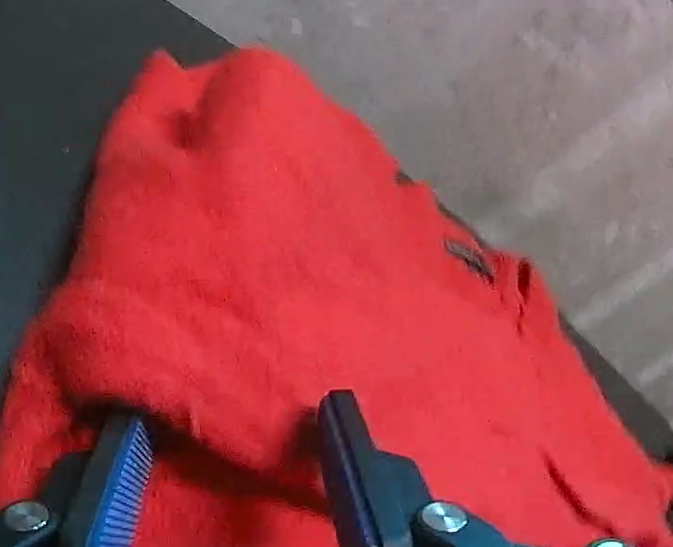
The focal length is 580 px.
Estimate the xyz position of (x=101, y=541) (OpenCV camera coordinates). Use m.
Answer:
(-0.033, 0.040, 0.075)

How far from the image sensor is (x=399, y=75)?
1.303 ft

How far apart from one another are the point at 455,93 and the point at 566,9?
0.105m

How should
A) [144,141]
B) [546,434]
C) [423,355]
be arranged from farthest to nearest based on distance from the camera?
[546,434], [423,355], [144,141]

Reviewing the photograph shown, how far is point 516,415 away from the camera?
0.231 m

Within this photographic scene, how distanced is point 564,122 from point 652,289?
0.237 meters

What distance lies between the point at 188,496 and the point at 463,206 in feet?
1.291

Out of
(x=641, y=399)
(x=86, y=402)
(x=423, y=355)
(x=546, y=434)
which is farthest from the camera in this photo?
(x=641, y=399)

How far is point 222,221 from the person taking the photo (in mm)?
150

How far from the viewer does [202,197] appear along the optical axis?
15.3cm

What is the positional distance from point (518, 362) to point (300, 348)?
6.02 inches

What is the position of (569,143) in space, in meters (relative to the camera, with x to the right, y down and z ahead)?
(0.189, -0.100, 0.434)

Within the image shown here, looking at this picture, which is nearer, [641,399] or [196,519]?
[196,519]

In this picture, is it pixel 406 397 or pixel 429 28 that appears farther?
pixel 429 28

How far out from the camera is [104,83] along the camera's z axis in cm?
24.3

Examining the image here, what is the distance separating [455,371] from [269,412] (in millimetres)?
101

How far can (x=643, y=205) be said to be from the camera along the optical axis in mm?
474

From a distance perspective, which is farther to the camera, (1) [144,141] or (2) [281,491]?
(1) [144,141]

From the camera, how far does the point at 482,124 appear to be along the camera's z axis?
1.394ft

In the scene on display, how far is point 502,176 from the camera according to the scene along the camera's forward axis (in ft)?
1.498

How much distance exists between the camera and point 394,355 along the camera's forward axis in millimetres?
184

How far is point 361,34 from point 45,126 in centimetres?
24.3

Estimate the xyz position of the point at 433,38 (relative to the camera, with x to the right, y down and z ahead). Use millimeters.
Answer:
(71, -160, 377)
